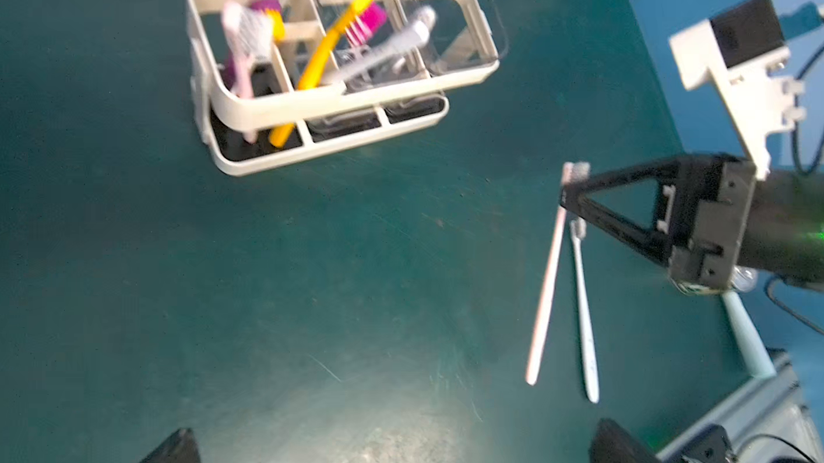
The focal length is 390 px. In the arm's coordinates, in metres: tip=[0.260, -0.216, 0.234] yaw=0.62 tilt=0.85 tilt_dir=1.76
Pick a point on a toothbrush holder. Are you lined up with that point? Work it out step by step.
Toothbrush holder: pixel (259, 109)
Spot straight below the gripper: (263, 367)
Offset right in the image ≈ -0.029 m
Offset up in the image ≈ 0.135 m
Image right, in the arm's axes = (cos(yaw), sin(yaw)) = (cos(0.62), sin(0.62)) = (0.814, 0.581)
Image up, in the arm's axes = (-sin(yaw), cos(yaw)) = (-0.581, 0.814)
Move = offset right × image right + offset up × image up = -0.029 × (0.814, 0.581) + 0.135 × (-0.581, 0.814) = (-0.102, 0.093) m
Target = tip + move = (0.260, -0.216) + (-0.102, 0.093) = (0.158, -0.123) m
Length of the move = √((-0.102)² + 0.093²) = 0.138 m
Lined up (within 0.02 m)? 0.138 ≥ 0.02, so no
